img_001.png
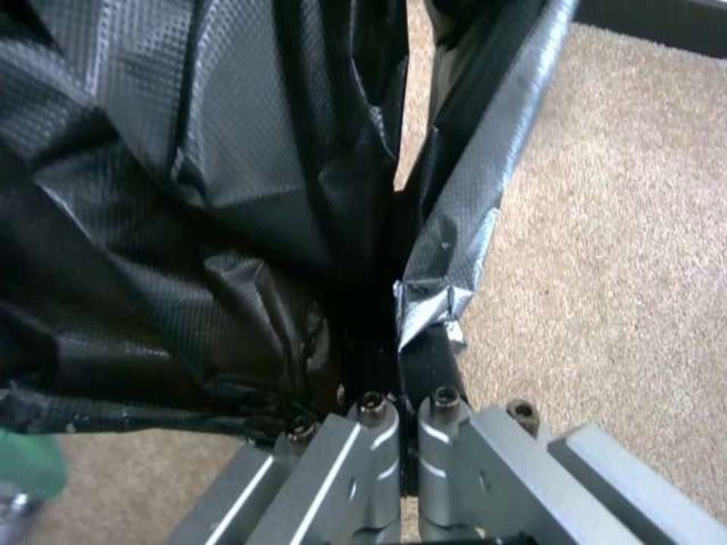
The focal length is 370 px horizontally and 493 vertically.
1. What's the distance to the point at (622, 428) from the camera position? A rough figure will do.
34 cm
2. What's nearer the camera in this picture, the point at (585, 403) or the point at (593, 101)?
the point at (585, 403)
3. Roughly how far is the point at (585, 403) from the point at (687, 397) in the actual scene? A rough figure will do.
11 cm
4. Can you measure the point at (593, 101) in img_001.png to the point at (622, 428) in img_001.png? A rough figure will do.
31 cm
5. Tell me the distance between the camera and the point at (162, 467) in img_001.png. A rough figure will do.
30 cm
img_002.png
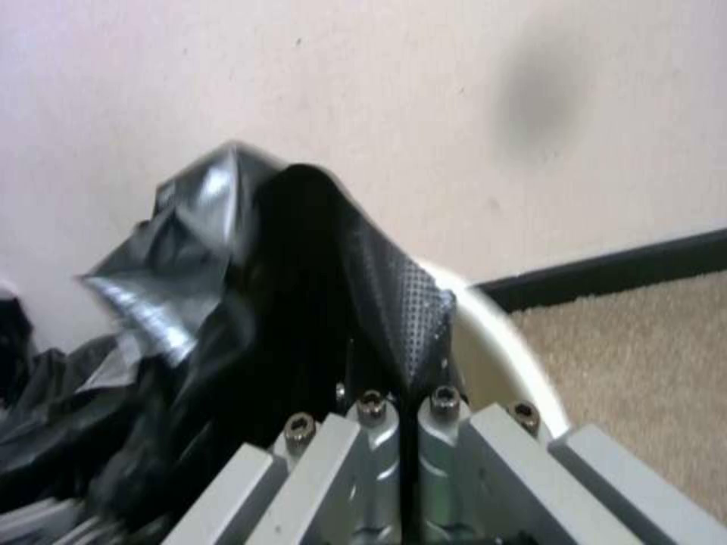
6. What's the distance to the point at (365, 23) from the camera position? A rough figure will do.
37 cm
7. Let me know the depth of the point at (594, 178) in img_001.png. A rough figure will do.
43 cm
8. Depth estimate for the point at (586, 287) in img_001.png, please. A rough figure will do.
38 cm
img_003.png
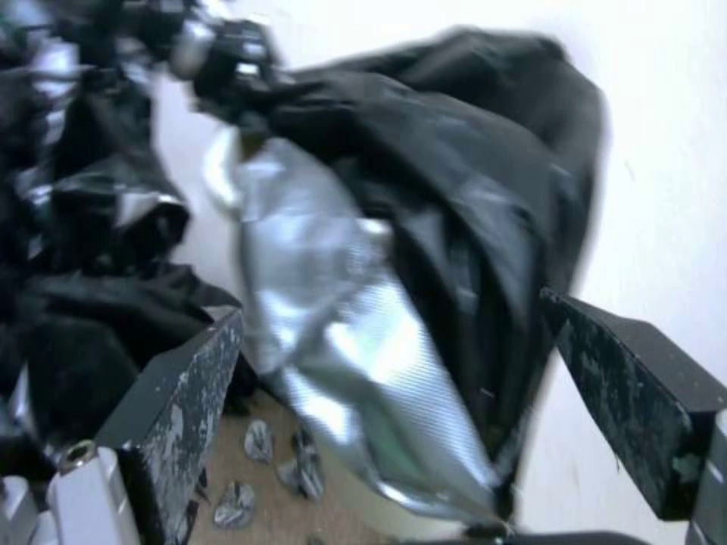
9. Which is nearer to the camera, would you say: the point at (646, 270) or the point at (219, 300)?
the point at (646, 270)
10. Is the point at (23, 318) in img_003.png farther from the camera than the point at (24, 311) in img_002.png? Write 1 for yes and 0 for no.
0
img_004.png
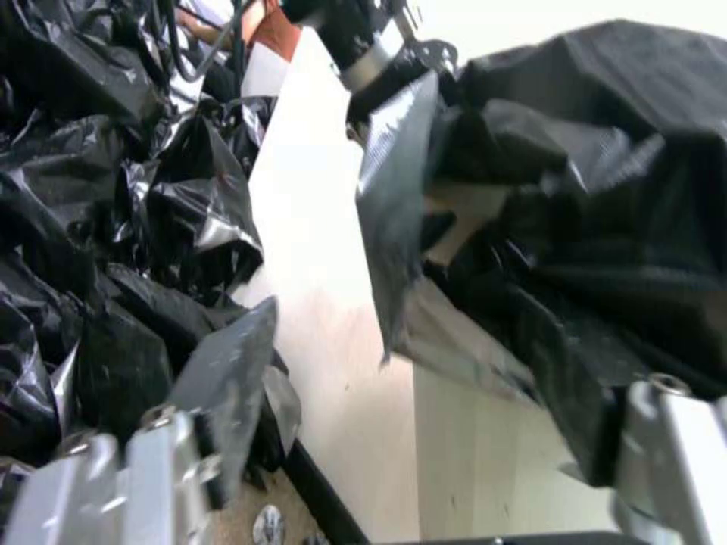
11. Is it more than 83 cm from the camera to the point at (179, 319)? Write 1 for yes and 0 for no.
0
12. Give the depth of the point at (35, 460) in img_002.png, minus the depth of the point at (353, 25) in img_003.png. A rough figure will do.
-11 cm
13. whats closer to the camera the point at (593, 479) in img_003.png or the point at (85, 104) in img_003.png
the point at (593, 479) in img_003.png
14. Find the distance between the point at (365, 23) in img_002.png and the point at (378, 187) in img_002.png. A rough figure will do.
15 cm
